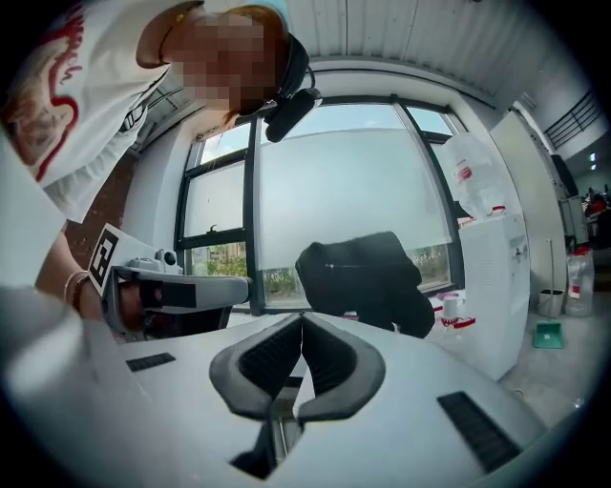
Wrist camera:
the point at (396, 257) or the point at (343, 211) in front: The point at (396, 257)
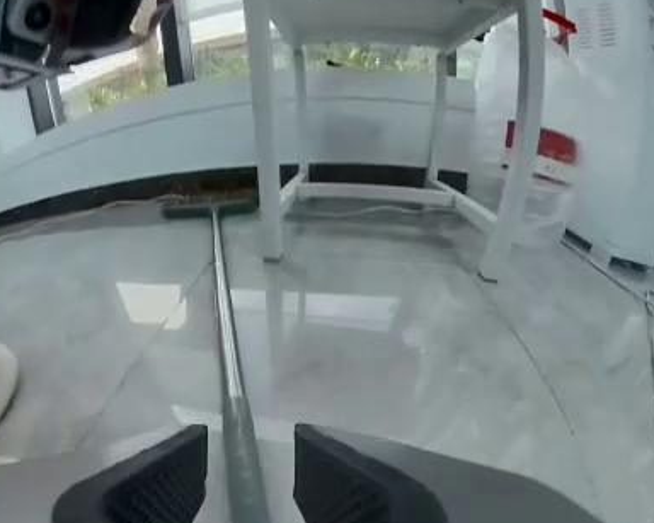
the point at (145, 186) or the point at (55, 351) in front: The point at (55, 351)
